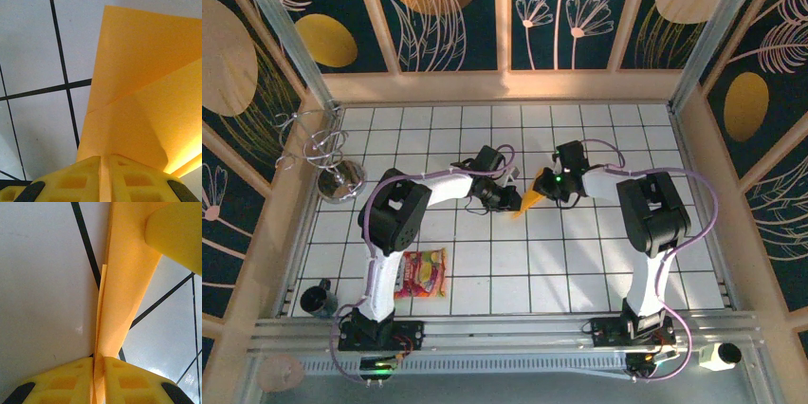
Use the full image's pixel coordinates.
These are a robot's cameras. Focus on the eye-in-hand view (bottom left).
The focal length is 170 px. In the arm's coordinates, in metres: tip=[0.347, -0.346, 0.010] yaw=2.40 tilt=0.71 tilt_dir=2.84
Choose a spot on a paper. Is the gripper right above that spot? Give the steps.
Paper: pixel (124, 286)
Spot straight below the gripper: (96, 364)
Gap right in the image ~ 0.015 m
Gap up in the image ~ 0.044 m
Image right, in the arm's axes = (cos(yaw), sin(yaw)) = (cos(2.40), sin(2.40)) = (-0.737, 0.675)
Image up, in the arm's axes = (-sin(yaw), cos(yaw)) = (-0.675, -0.737)
Move = gap right * image right + gap up * image up = 0.015 * (-0.737, 0.675) + 0.044 * (-0.675, -0.737) = (-0.041, -0.022) m
Goal = tip + move = (0.347, -0.346) + (-0.041, -0.022) = (0.306, -0.368) m
Length of the move = sqrt((-0.041)**2 + (-0.022)**2) = 0.047 m
Lined up (within 0.02 m)? 0.047 >= 0.02, so no
